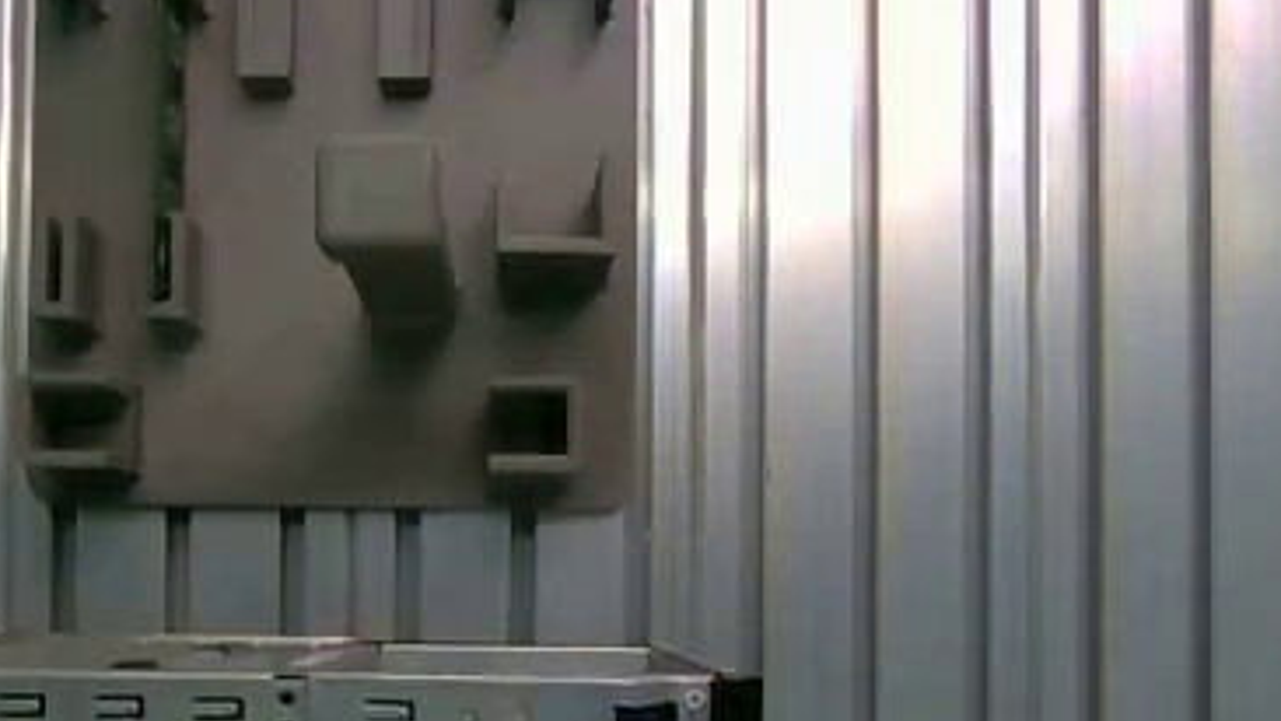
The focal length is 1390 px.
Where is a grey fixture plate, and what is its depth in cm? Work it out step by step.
Location: (341, 8)
Endpoints: (33, 190), (635, 190)
Size in the image = 635 - 33 = 602 px
Real size ≈ 20.5 cm
Depth = focal length · real size / size in the image = 1390 · 20.5 / 602 = 47.3 cm
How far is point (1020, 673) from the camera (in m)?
0.483
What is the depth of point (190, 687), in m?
0.306
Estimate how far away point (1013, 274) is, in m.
0.486
